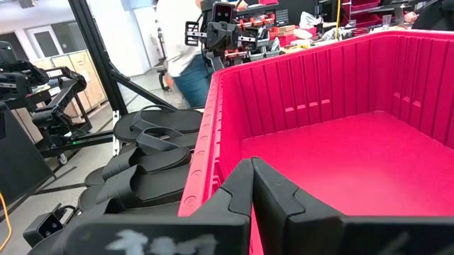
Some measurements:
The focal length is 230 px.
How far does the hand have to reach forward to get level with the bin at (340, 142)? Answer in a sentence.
Only counting the approach direction, the bin at (340, 142) is forward of the fingertip plane by 11.7 inches.

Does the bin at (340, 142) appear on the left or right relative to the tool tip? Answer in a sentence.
The bin at (340, 142) is positioned to the gripper's right.

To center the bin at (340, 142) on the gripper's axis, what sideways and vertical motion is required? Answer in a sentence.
To center the bin at (340, 142) on the tool axis, the gripper moves 7.9 inches to the right and 4.7 inches down.

